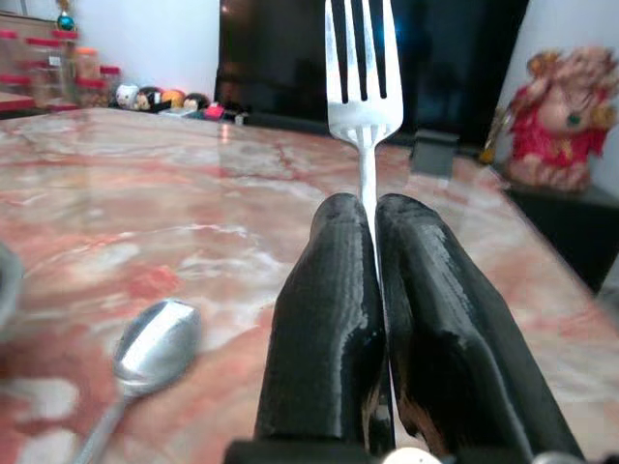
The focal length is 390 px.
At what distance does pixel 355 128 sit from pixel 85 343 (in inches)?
7.77

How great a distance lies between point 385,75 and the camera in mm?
120

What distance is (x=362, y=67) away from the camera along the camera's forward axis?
12.7 centimetres

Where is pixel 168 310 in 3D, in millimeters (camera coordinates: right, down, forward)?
(-77, 45, 213)

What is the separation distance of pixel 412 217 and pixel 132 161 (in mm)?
543

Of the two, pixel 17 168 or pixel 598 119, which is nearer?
pixel 17 168

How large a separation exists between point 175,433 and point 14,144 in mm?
582

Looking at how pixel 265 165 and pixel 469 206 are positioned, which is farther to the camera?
pixel 265 165

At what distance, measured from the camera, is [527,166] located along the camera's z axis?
126.7 centimetres

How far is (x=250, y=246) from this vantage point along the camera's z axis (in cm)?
34.6

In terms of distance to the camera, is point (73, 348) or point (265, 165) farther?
point (265, 165)

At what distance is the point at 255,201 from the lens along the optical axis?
453 millimetres

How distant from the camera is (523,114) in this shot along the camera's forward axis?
1.286 m

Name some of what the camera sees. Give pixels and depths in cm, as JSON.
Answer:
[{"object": "fork", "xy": [365, 114], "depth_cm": 11.6}]

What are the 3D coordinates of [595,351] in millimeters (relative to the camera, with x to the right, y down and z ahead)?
(192, 82, 260)

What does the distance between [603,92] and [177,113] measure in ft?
4.712

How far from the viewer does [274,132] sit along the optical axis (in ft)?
2.721

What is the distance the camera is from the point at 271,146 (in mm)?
722
